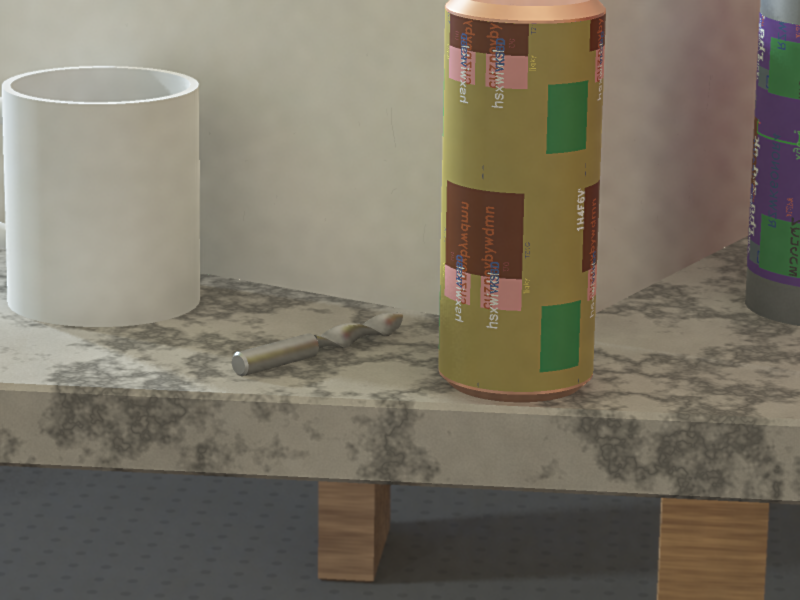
The actual distance between the surface at column 423, row 245 and the can @ column 520, row 196 is close to 12.5 centimetres.
The distance separating the surface at column 486, row 401 and the surface at column 490, row 59 is roughly 11.7 centimetres.
The distance between the lens and the can @ column 520, row 196 is 87.2 centimetres.
